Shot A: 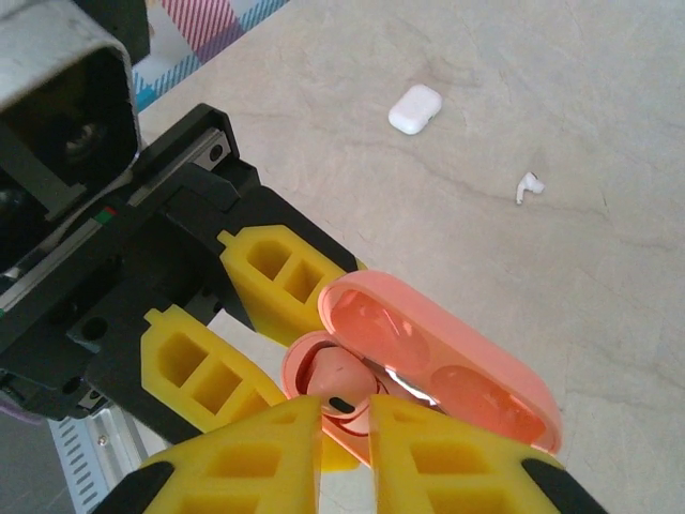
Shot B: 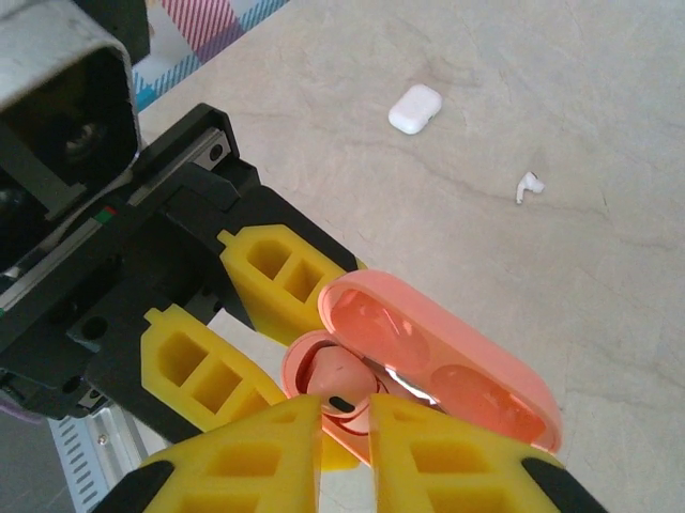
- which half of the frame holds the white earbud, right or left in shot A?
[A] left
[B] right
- [B] right
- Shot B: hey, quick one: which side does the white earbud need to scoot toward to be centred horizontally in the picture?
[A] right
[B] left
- [B] left
